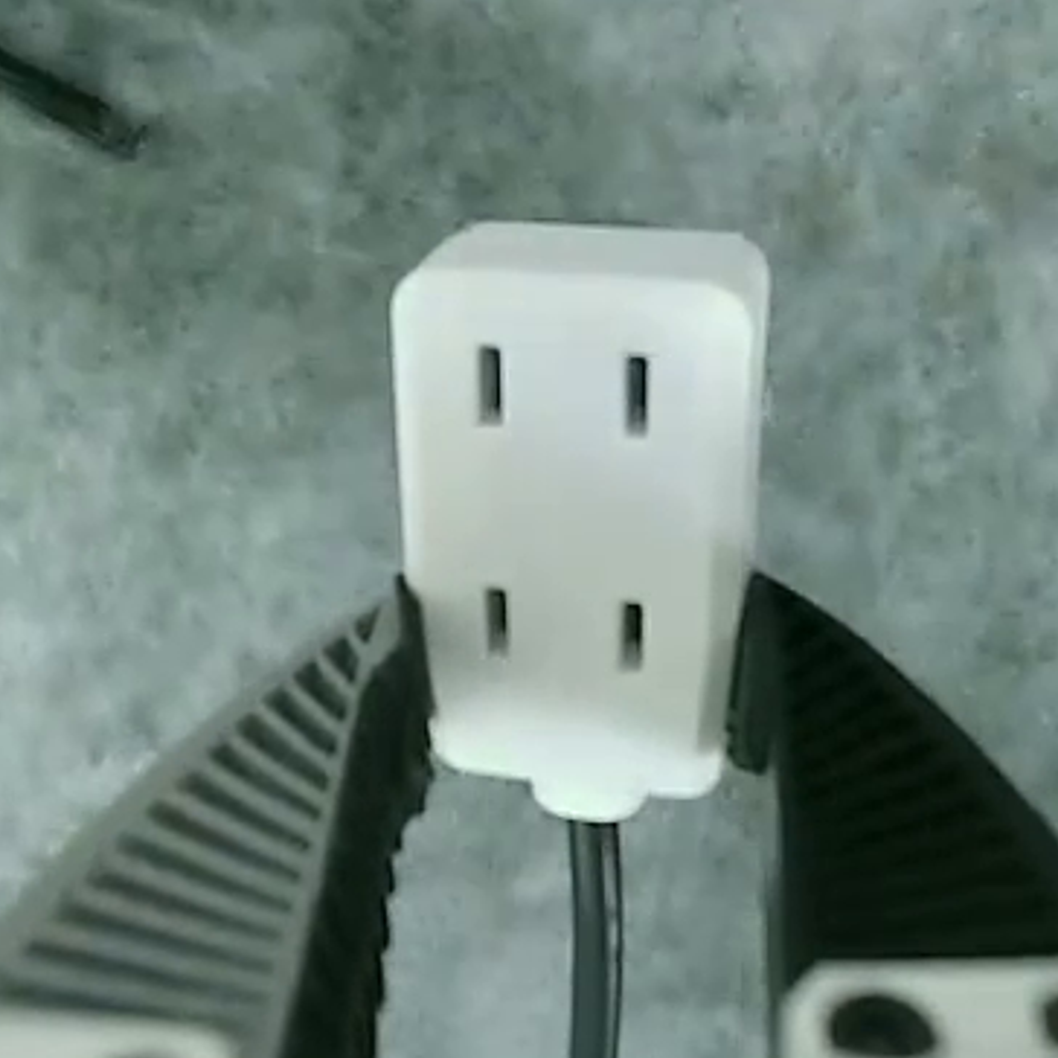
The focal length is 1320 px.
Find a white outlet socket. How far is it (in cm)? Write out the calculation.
Position in the image: (579, 475)
Edges: (401, 514), (755, 531)
Apparent span = sqrt((755 - 401)^2 + (531 - 514)^2) = 354 px
Real span: about 3.1 cm
Distance = focal length * real span / apparent span = 1320 * 3.1 / 354 = 11.6 cm
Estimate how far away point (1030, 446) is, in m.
0.14
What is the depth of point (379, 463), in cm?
14.3
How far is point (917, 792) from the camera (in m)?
0.09
